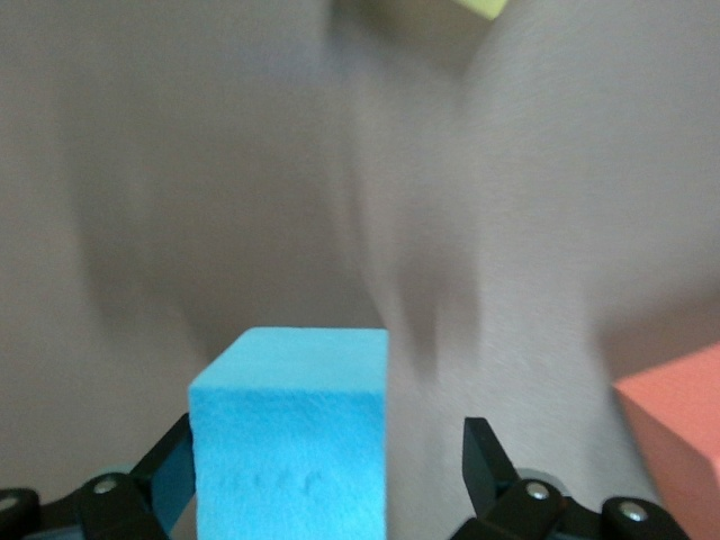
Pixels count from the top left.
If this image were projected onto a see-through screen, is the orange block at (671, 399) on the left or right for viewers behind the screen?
Left.
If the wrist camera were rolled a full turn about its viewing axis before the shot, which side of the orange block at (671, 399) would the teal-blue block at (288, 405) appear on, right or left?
Left.
